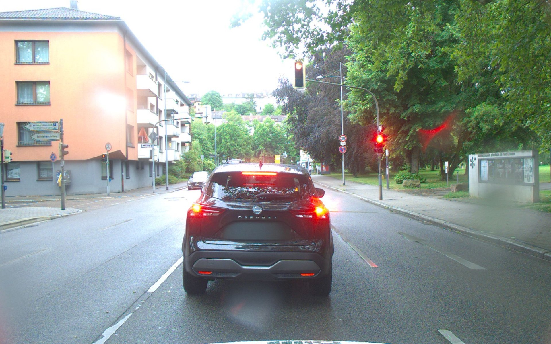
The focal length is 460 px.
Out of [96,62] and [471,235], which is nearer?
[471,235]

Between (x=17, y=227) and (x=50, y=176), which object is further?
(x=50, y=176)

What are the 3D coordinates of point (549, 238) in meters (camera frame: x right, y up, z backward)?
(5.49, -1.35, -9.44)

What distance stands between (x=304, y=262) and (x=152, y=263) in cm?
357

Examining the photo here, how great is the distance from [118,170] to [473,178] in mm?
25045

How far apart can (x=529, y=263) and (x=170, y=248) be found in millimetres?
6573

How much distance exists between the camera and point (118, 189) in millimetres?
34793

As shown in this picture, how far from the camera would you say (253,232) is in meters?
5.08

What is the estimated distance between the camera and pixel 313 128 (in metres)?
58.5

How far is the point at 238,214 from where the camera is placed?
5132 millimetres

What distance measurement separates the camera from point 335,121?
44.2 m

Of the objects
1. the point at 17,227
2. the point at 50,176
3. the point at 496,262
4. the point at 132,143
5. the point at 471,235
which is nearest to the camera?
the point at 496,262

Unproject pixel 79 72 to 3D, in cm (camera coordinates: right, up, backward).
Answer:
(-1431, 660, -3316)

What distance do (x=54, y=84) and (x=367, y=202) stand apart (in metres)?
24.2

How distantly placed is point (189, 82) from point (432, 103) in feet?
64.1

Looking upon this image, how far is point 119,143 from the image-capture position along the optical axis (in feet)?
110

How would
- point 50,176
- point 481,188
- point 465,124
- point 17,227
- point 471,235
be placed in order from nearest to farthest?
point 471,235 < point 17,227 < point 481,188 < point 465,124 < point 50,176

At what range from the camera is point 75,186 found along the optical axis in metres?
33.4

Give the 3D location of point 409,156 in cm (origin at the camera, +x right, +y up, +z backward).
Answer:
(980, 94, -3503)

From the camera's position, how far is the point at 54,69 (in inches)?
1300

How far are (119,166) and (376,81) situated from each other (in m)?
19.8

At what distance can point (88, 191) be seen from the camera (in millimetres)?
33469

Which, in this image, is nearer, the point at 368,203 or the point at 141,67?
the point at 368,203
